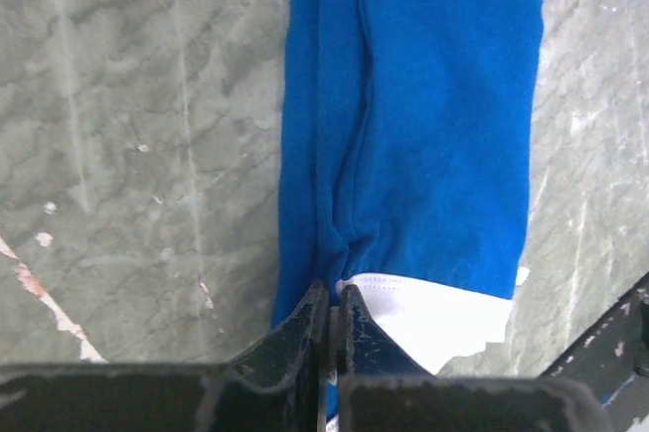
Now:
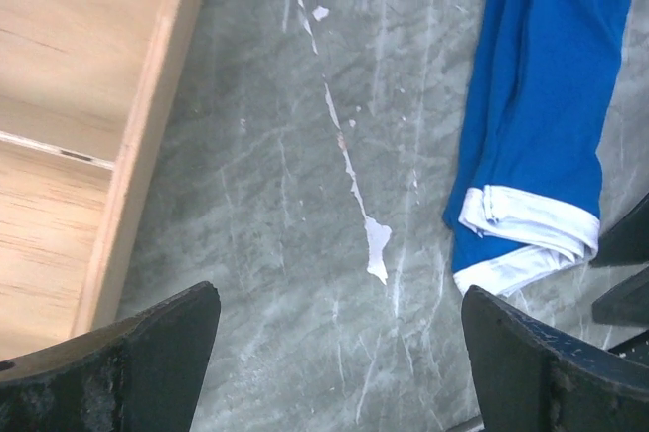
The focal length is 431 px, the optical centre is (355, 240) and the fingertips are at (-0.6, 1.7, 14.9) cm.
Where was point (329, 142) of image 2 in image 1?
[0, 290]
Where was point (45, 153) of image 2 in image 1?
out of view
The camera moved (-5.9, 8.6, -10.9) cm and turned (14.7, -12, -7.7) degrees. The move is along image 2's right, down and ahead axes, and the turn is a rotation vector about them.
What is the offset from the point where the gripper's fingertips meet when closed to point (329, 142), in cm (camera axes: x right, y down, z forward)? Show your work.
In image 1: (0, 290)
Lens distortion: small
With the camera's turn undone = (0, 290) rotated by (-14.7, 12, 7.7) degrees = (109, 353)
Parallax in x = 109 − 329 = -220 px
Pixels from centre = 109 − 355 = -246 px
Depth = (focal length × move right − pixels from centre × move ahead) ÷ parallax = (431 × (-5.9) − (-246) × (-10.9)) ÷ (-220) = (-2542.9 − 2681.4) ÷ (-220) = -5224.3 ÷ (-220) = 23.7 cm
Right of the camera = (x − centre x) × depth ÷ focal length = (329 − 355) × 23.7 ÷ 431 = -1.4 cm
Down from the camera = (y − centre y) × depth ÷ focal length = (142 − 240) × 23.7 ÷ 431 = -5.4 cm
Offset = (right, down, depth) − fingertips = (-1.4, -5.4, 23.7) − (-0.6, 1.7, 14.9) = (-0.8, -7.1, 8.8) cm
Between the fingers? no
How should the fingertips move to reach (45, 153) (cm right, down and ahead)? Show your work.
In image 1: out of view, so can't triangulate
Estimated depth ≈ 19.3 cm
Right of the camera ≈ -14.1 cm
Down from the camera ≈ -3.9 cm
Offset = (right, down, depth) − fingertips = (-14.1, -3.9, 19.3) − (-0.6, 1.7, 14.9) = (-13.5, -5.6, 4.4) cm
Between the fingers? no
